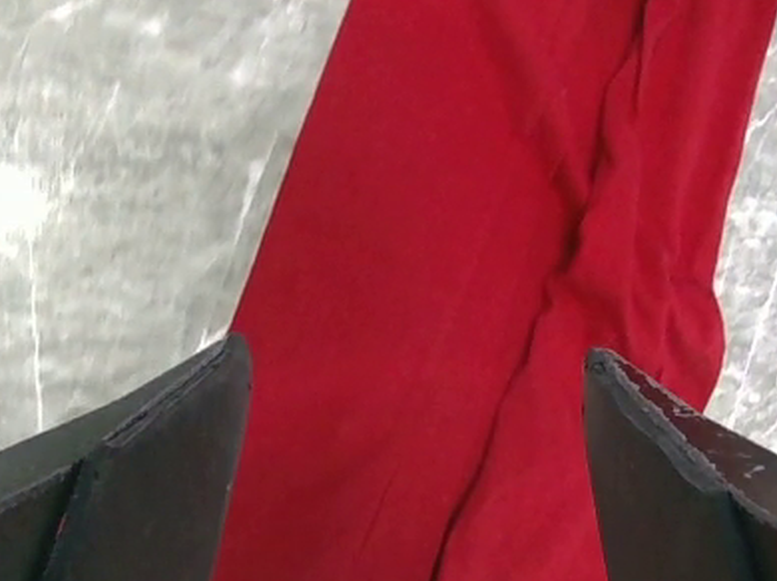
In the photo, the red fabric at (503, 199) is found to the right of the gripper.
The forward distance from the fingertips along the tool axis to the red fabric is 17.6cm.
